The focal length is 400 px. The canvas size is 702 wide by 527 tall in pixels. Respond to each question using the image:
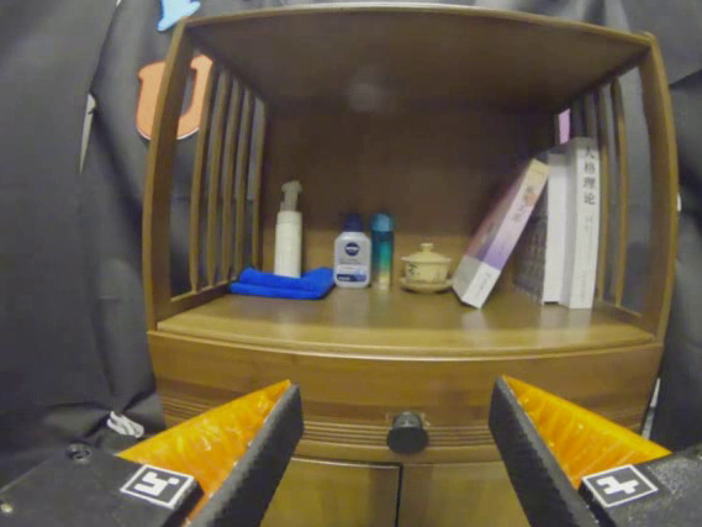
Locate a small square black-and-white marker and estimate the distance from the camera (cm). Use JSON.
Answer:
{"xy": [158, 485], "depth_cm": 6.9}

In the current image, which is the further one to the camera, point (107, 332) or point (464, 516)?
point (107, 332)

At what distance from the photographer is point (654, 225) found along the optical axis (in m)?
0.332

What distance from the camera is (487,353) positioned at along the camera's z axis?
35.2cm

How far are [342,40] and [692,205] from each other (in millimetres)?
963

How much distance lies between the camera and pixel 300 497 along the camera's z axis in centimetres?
37.6

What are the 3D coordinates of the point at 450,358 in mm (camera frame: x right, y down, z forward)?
(90, 103, 352)

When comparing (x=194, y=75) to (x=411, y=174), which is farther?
(x=194, y=75)

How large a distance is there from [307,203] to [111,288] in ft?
2.731

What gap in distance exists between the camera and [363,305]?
21.73 inches

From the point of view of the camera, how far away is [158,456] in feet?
0.291

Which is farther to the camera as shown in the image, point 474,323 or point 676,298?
point 676,298

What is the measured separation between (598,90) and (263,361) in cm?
59.0

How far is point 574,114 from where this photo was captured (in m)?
0.525

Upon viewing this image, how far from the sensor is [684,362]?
71.9 centimetres

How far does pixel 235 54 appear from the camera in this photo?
17.14 inches

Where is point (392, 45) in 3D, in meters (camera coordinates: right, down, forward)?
(0.043, -0.296, 0.403)

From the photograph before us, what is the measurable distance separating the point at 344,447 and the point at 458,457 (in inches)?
4.56
